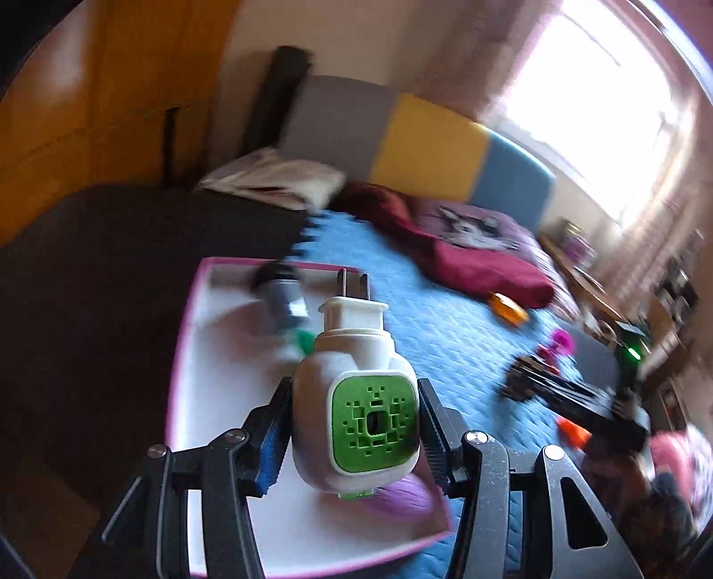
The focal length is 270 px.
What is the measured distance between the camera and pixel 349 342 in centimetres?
10.0

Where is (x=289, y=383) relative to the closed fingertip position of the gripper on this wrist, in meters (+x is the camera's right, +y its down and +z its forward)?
(-0.027, -0.004, -0.020)

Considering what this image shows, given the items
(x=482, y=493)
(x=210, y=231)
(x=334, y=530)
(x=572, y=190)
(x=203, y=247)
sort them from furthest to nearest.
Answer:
1. (x=572, y=190)
2. (x=210, y=231)
3. (x=203, y=247)
4. (x=334, y=530)
5. (x=482, y=493)

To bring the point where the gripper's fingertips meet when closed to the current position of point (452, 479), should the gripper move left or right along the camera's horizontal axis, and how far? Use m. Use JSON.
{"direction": "right", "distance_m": 0.028}

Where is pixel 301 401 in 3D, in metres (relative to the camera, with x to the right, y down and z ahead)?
(-0.019, 0.033, 0.094)

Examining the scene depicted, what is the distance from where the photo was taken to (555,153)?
98.9cm

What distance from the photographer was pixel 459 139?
0.825m

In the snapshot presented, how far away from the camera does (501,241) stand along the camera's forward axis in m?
0.745

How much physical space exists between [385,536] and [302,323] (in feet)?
0.672

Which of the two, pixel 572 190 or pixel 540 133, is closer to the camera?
pixel 540 133

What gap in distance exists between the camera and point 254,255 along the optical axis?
367 millimetres

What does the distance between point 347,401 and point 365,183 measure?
101.0 cm

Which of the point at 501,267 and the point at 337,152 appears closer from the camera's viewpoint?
the point at 501,267

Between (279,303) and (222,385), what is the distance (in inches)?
3.62

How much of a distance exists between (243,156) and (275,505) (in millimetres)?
939

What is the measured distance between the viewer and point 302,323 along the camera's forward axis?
0.257m

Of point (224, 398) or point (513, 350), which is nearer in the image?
point (224, 398)

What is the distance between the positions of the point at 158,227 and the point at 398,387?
47.1 centimetres

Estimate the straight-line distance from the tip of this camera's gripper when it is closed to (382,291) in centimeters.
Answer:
25.7

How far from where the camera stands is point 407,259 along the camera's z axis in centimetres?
46.2

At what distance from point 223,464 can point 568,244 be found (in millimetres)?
1702

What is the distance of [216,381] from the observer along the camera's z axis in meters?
0.214

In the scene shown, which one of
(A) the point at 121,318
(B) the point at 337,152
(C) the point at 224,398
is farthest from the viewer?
(B) the point at 337,152

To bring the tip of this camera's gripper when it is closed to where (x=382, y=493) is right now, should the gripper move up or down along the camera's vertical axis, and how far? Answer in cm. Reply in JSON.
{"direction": "down", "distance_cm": 9.5}

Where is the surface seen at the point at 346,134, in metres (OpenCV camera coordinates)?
(-0.029, -0.646, 0.854)

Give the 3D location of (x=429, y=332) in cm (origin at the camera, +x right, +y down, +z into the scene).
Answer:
(9.8, 2.8, 34.7)

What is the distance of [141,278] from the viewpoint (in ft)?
0.921
